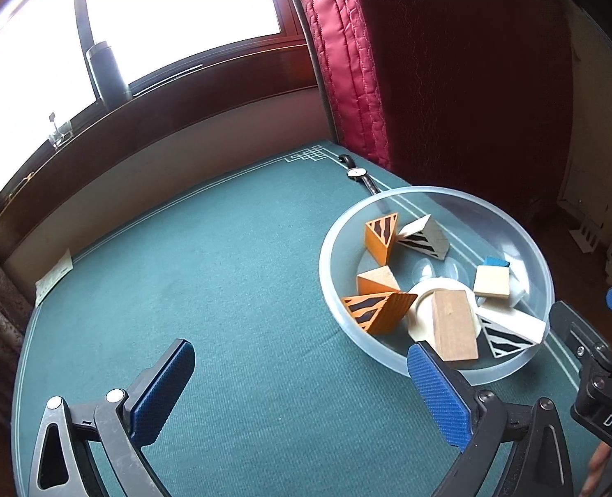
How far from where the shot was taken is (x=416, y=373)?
9.5cm

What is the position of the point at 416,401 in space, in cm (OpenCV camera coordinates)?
(8.0, 10.7, 14.4)

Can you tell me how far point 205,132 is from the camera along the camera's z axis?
1.517 ft

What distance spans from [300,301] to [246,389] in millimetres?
94

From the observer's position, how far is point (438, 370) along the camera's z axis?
78 millimetres

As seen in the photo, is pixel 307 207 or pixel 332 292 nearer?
pixel 332 292

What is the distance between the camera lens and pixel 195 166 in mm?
488

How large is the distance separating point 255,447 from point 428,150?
457 mm

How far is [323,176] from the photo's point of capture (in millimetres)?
402

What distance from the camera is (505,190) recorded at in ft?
1.727

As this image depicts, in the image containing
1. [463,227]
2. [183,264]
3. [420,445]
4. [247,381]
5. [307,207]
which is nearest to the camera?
[420,445]

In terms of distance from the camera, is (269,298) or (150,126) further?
(150,126)

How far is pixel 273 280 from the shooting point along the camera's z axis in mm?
254

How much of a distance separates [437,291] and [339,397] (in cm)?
10.7

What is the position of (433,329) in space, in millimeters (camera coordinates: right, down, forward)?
(92, 56, 159)

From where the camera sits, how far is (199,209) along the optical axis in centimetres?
39.9

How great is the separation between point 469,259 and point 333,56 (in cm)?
38.5

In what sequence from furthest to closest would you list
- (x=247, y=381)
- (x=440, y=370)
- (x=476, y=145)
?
1. (x=476, y=145)
2. (x=247, y=381)
3. (x=440, y=370)

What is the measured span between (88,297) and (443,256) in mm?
500

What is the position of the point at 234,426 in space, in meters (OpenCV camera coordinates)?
(-0.053, 0.133, 0.150)

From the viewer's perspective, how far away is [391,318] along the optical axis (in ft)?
0.544

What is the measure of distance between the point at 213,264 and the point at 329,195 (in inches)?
7.27
